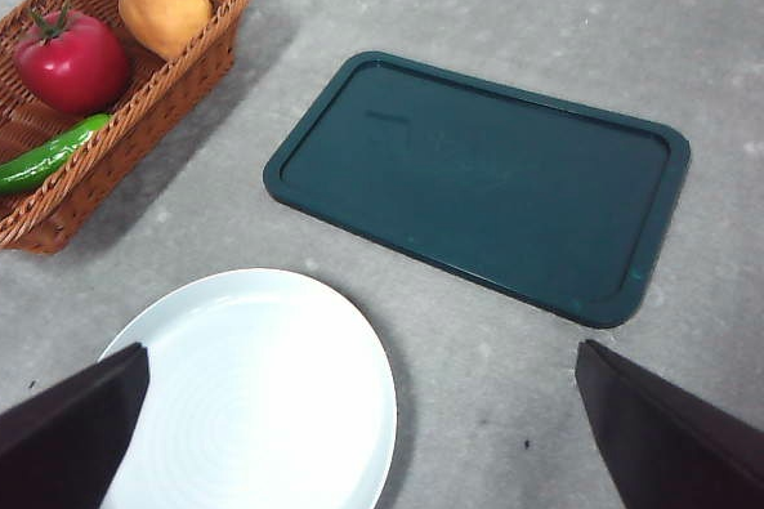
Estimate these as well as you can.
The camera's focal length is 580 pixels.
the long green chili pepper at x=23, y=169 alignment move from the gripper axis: left by 243 millimetres, down by 45 millimetres
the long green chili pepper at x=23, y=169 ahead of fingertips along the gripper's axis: 301 millimetres
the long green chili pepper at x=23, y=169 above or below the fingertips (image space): above
